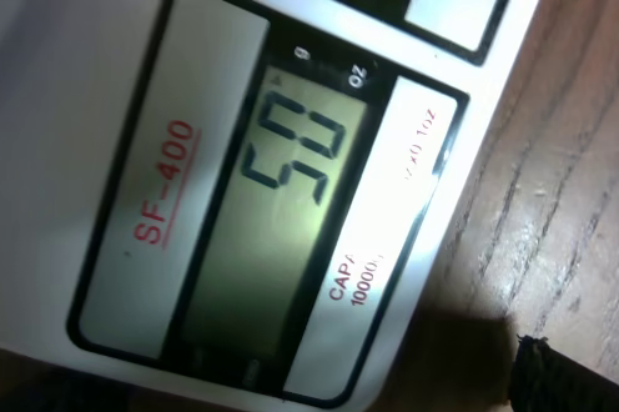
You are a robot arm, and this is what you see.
Question: Gripper-to-white scale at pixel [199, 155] alignment offset, please. Answer in millimeters.
Answer: 22 left / 51 up

Question: Measure how far the display at pixel [295, 147] is from the gripper's fingertips. Answer in millimeters.
Answer: 52

